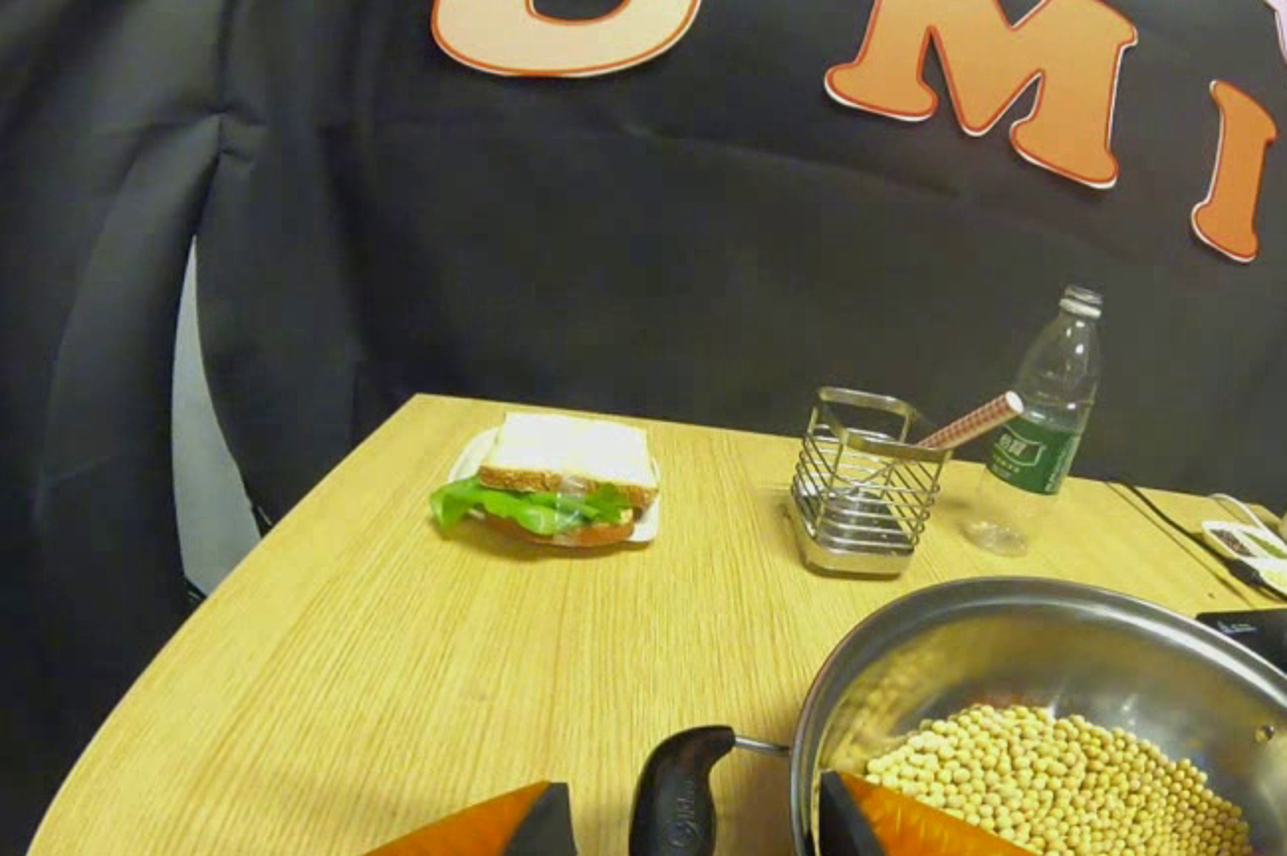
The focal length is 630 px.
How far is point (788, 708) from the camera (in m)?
0.29
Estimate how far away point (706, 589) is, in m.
0.37
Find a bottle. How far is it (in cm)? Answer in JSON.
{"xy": [1059, 369], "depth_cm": 41.1}
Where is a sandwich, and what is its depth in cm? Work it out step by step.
Location: (558, 488)
Opposite edges: (477, 468), (658, 493)
Apparent span = √((658 - 477)² + (493 - 468)²) = 183 px
Actual span ≈ 11.0 cm
Distance = focal length · actual span / apparent span = 630 · 11.0 / 183 = 37.9 cm
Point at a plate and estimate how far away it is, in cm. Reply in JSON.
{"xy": [645, 518], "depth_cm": 40.8}
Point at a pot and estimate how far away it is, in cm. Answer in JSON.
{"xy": [1006, 642], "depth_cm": 25.5}
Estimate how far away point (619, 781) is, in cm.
23.2
